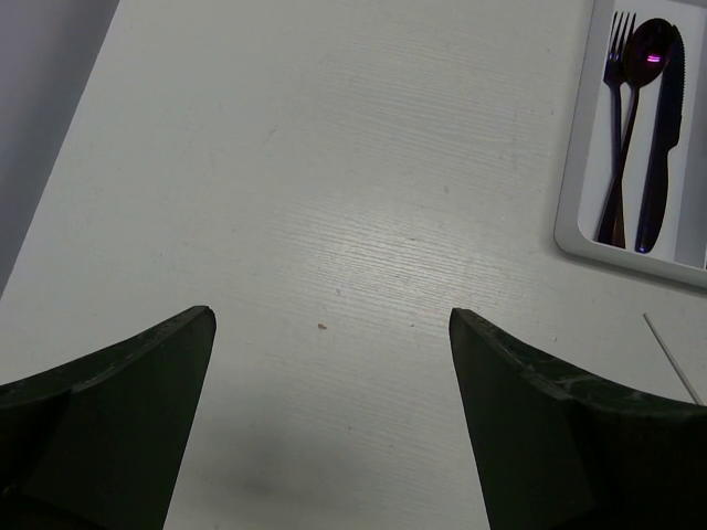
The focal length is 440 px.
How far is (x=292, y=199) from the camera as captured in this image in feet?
1.18

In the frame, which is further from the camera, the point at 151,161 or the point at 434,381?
the point at 151,161

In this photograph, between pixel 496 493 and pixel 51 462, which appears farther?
pixel 496 493

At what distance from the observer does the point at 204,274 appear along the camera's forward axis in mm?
347

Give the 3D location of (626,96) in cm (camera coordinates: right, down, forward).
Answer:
(24.8, -15.2, 37.7)

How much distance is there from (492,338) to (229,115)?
1.080ft

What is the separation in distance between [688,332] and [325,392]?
29.7 centimetres

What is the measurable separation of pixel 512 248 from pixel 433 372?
120 mm

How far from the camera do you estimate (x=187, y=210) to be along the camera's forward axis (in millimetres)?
356

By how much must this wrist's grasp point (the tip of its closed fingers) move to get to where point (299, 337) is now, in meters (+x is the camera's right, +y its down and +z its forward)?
(-0.030, 0.037, 0.191)

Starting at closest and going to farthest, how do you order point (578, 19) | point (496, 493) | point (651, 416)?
point (651, 416) → point (496, 493) → point (578, 19)

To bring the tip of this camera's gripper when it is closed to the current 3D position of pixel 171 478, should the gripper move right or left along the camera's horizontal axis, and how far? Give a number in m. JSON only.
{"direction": "left", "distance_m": 0.042}

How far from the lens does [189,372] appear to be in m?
0.13

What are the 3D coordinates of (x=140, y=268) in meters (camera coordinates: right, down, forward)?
(-0.164, 0.000, 0.347)

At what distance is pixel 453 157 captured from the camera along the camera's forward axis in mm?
368

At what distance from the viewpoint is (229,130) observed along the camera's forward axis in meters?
0.37

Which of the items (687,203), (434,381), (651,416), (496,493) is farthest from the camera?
(687,203)

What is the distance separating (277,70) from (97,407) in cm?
35.8

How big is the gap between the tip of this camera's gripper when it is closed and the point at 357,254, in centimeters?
20.6

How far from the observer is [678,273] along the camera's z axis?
0.34m

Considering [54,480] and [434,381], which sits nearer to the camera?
[54,480]

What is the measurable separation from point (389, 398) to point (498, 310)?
112mm

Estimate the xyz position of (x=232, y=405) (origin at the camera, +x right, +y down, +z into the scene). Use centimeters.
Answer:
(-8.6, 10.4, 33.1)

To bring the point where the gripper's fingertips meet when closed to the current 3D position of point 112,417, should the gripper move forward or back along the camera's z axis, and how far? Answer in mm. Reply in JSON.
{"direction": "back", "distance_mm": 62}

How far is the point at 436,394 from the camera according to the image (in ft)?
1.10

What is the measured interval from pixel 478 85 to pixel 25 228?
40.3 centimetres

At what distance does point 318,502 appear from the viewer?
0.32 metres
